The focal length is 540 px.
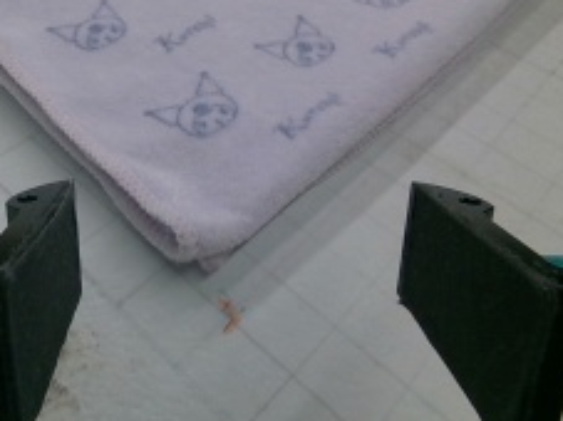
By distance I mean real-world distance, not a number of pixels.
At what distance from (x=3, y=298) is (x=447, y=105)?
7.73 inches

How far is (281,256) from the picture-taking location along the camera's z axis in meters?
0.17

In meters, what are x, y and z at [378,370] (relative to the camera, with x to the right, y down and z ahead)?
(0.025, 0.043, 0.154)

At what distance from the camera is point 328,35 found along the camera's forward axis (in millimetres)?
216

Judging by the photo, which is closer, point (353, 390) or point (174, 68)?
point (353, 390)

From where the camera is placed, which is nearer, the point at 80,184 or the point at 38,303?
the point at 38,303

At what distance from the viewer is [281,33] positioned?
214 mm

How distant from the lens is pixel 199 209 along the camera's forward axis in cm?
15.3

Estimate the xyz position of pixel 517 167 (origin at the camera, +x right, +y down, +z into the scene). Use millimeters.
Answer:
(83, -16, 211)

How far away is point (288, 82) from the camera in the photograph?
0.638ft

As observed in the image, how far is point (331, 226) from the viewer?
180 mm

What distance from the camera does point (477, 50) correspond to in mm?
251

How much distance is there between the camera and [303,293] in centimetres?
16.4

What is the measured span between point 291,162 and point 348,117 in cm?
3.0

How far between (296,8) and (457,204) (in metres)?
0.15

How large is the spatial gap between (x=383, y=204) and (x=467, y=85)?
7.9cm

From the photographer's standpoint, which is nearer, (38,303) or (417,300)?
(38,303)

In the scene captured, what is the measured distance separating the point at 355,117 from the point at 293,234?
0.153 ft

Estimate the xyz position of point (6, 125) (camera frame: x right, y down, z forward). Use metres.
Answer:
(-0.099, -0.031, 0.181)

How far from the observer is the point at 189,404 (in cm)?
13.8

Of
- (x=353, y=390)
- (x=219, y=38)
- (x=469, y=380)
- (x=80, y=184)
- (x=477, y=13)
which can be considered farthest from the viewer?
(x=477, y=13)

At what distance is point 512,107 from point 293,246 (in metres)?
0.12

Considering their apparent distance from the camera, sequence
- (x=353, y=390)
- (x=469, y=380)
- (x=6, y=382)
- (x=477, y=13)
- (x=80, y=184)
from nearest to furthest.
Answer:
(x=6, y=382), (x=469, y=380), (x=353, y=390), (x=80, y=184), (x=477, y=13)
